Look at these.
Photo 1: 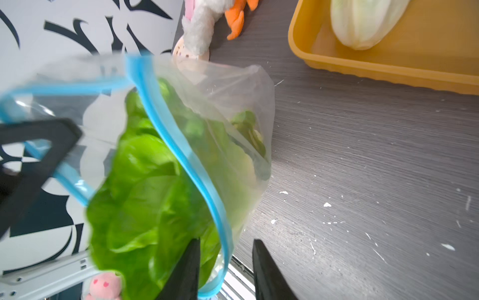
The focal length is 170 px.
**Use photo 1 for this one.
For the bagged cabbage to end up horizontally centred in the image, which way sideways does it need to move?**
left

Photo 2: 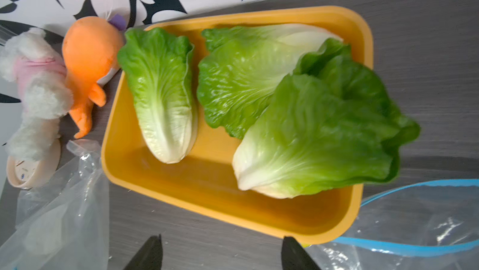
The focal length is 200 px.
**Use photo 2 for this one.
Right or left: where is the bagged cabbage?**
left

